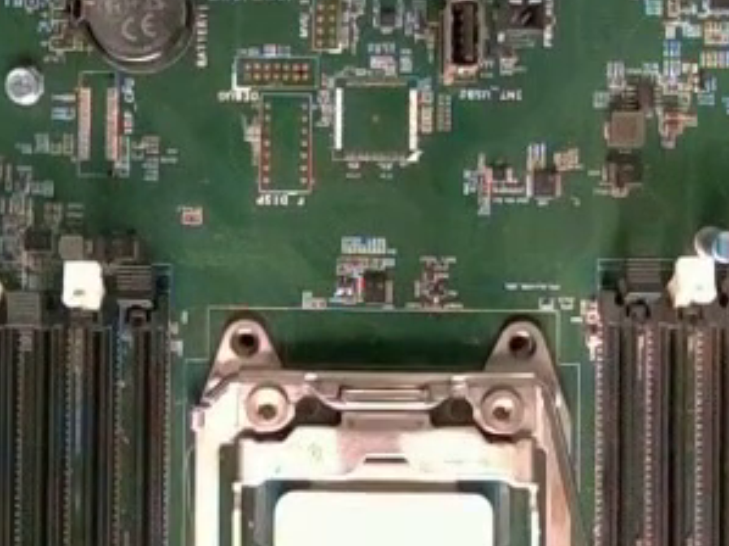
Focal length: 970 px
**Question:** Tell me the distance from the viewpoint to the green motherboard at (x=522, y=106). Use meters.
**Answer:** around 0.197 meters

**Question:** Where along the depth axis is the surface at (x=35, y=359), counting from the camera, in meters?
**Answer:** around 0.192 meters

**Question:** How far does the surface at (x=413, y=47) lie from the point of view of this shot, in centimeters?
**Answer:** around 19.6 centimeters

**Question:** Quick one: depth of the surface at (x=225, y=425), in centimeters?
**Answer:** around 19.5 centimeters

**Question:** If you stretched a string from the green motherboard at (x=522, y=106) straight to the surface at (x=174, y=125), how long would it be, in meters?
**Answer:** around 0.072 meters

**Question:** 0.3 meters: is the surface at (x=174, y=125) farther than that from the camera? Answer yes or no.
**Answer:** no

